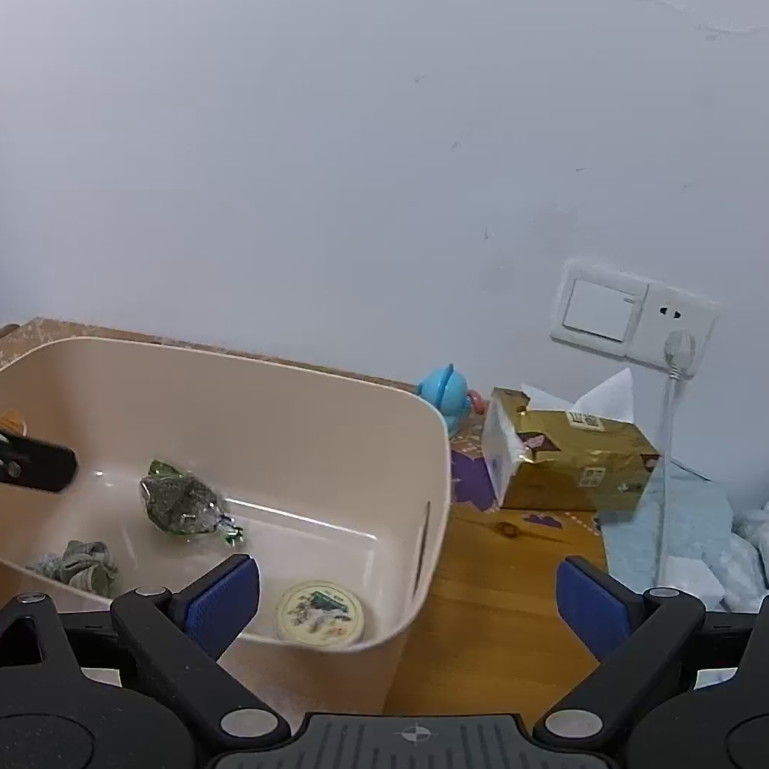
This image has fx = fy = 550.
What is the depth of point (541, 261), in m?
0.523
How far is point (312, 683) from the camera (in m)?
0.191
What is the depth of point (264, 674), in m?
0.188
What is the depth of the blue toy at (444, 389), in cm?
50.1
